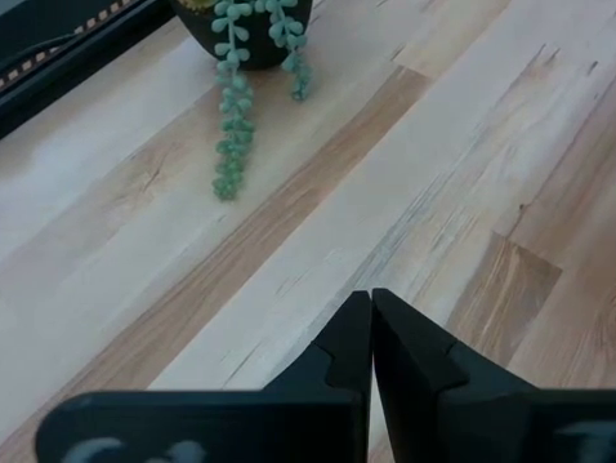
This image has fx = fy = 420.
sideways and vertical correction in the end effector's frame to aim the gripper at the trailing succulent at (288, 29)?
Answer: 4 cm to the left, 9 cm up
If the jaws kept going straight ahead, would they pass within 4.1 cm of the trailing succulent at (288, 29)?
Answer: No
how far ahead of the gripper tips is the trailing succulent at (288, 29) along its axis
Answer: 19 cm
